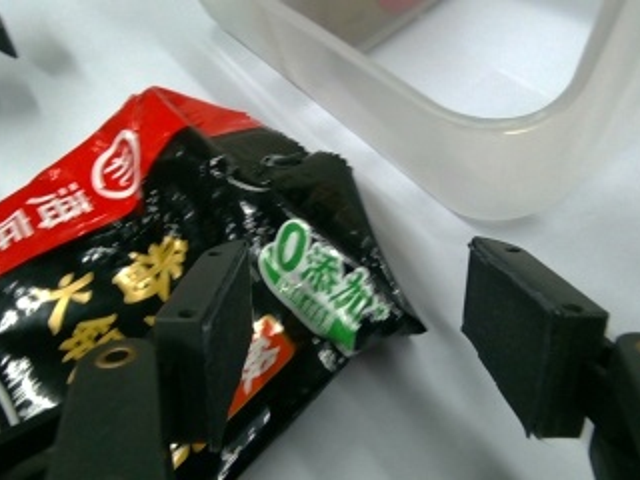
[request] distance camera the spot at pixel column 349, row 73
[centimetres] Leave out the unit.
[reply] 12.5
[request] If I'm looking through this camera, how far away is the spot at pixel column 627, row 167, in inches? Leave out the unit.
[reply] 5.3
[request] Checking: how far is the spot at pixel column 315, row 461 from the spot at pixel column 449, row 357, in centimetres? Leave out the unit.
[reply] 4.6
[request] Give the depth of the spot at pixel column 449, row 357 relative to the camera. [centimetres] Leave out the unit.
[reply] 12.0
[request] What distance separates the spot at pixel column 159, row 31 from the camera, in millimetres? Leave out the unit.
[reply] 264
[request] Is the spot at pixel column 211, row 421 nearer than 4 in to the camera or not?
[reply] Yes.
